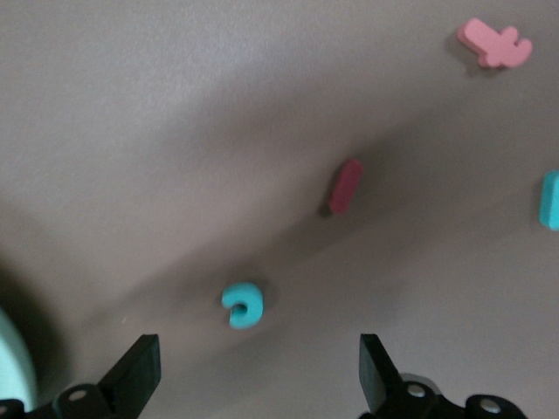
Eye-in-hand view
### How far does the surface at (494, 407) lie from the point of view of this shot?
around 9.3 cm

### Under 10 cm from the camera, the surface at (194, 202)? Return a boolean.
false

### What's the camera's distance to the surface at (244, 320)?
around 19.3 cm

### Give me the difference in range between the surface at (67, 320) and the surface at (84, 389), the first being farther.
around 8.7 cm

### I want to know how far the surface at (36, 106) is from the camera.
around 15.5 cm

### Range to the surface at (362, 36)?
around 15.3 cm

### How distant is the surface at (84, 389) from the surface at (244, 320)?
around 9.7 cm

